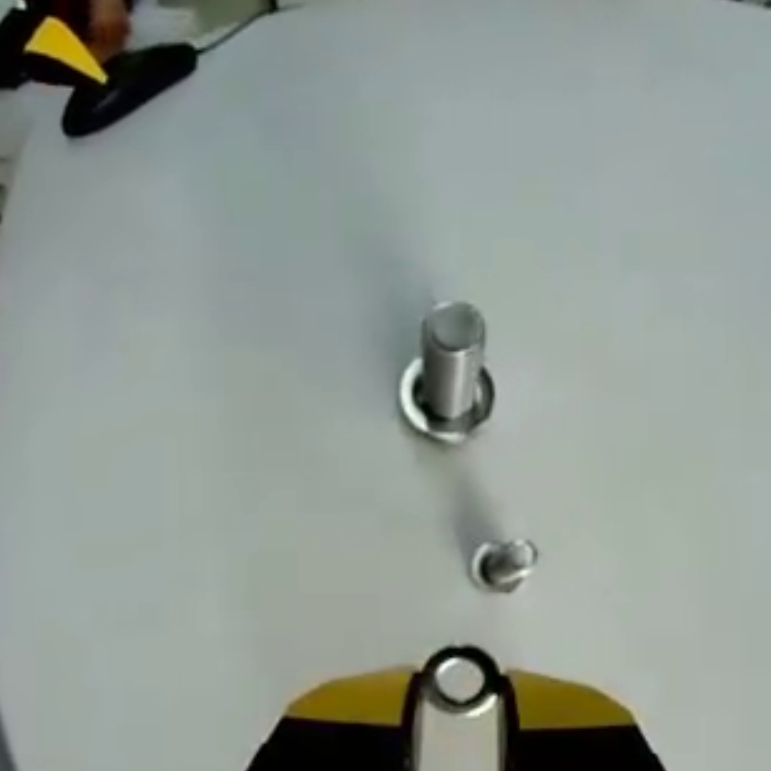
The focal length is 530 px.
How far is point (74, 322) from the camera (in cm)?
22.8
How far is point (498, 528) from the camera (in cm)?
20.0
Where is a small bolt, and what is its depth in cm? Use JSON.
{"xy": [501, 563], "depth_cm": 19.2}
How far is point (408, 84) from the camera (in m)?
0.282
